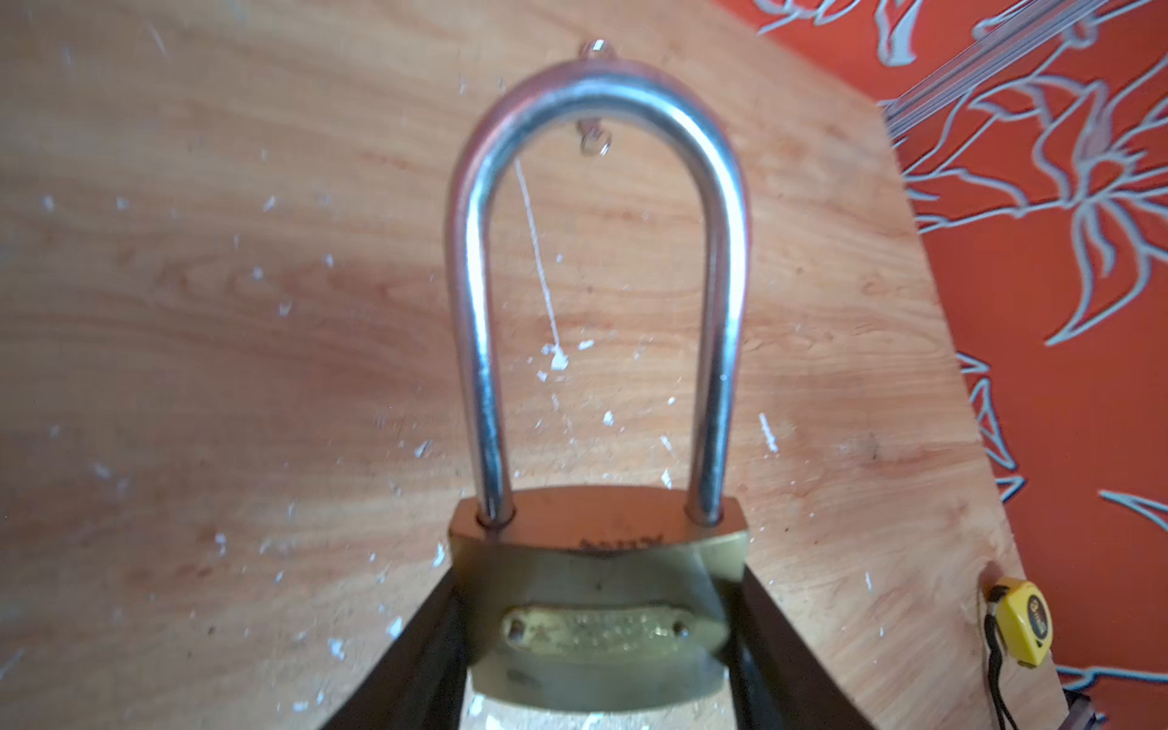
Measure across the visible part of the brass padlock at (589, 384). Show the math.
Actual span ~ 4.6 cm
Opposite edges: (462, 384), (733, 384)
Span in pixels = 733 - 462 = 271 px
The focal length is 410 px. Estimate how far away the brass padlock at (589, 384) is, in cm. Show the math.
Distance = focal length * actual span / span in pixels = 410 * 4.6 / 271 = 7.0 cm
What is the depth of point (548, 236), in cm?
25.3
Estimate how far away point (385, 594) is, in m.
0.17
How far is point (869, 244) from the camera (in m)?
0.46
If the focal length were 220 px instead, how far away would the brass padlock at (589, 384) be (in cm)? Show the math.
Distance = focal length * actual span / span in pixels = 220 * 4.6 / 271 = 3.7 cm
